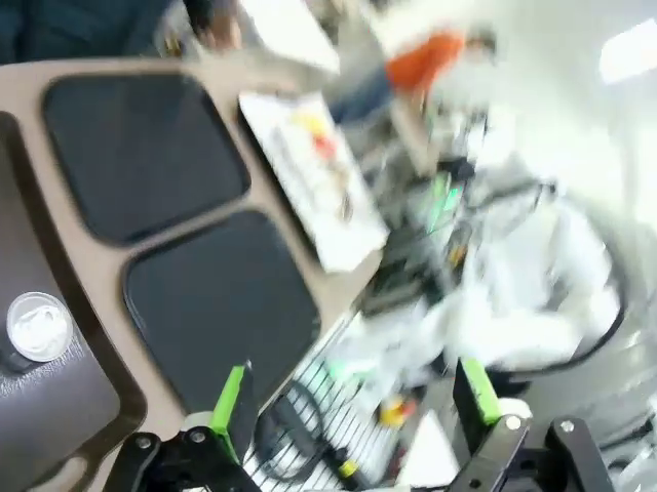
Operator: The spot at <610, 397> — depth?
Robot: ~210.2 cm
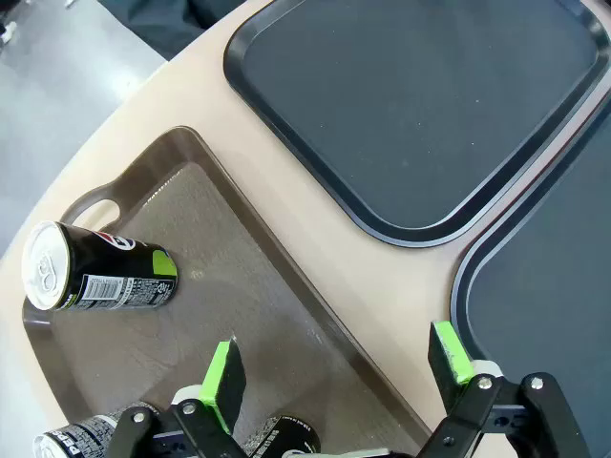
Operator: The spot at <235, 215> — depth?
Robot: ~26.3 cm
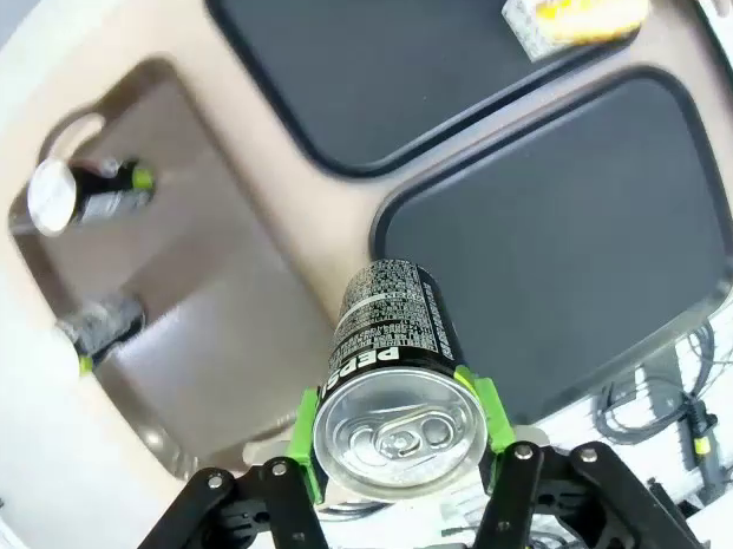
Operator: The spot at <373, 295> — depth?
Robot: ~18.3 cm
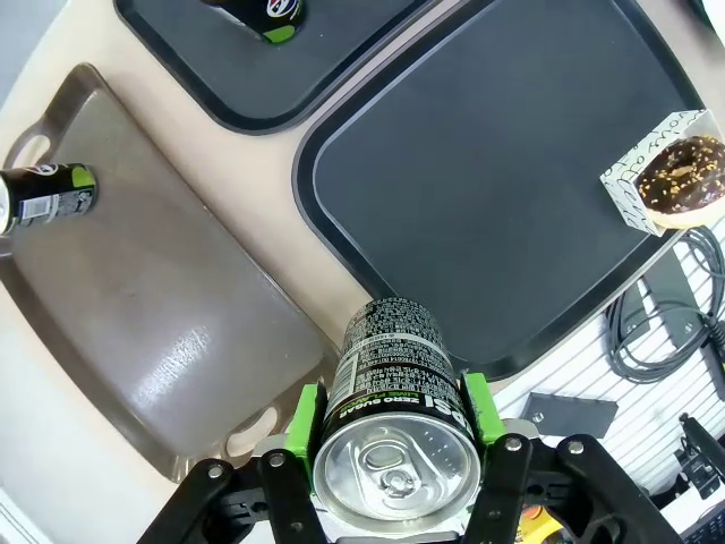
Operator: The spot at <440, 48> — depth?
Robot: ~27.7 cm
